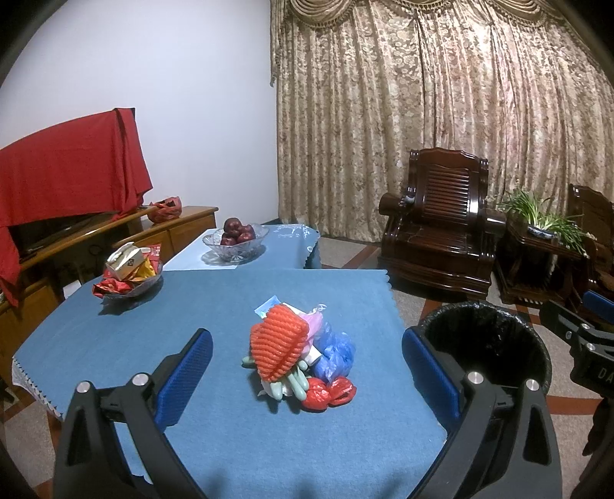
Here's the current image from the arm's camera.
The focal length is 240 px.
The z-distance from the camera to the spot at (349, 110) is 1.98 m.
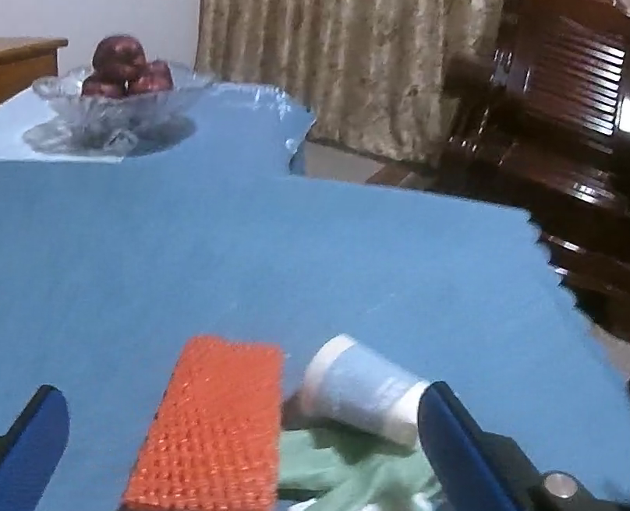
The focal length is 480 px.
The z-distance from the camera to the spot at (526, 223) is 0.54 m.
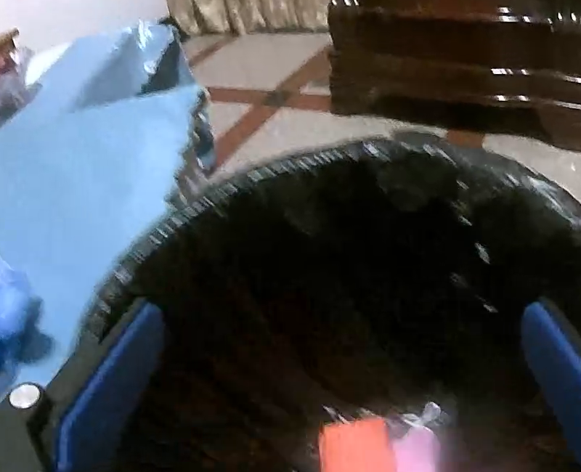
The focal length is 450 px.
The z-distance from the camera to the spot at (543, 219) is 0.25 m.
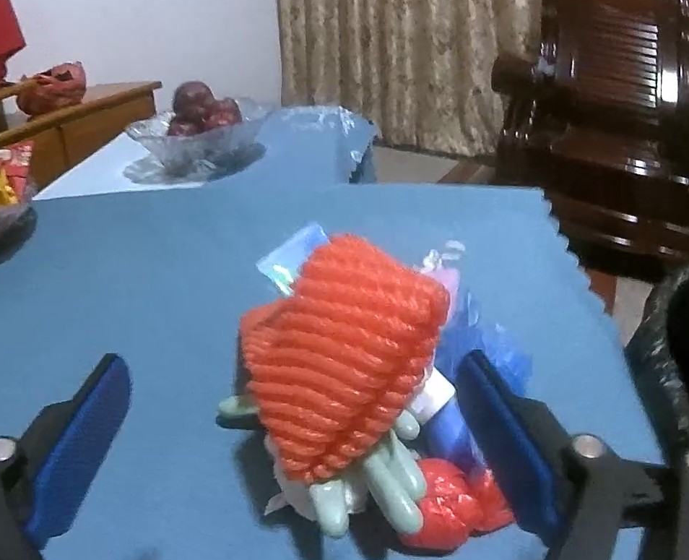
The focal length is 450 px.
The z-distance from the camera to the spot at (468, 525) is 0.20 m.
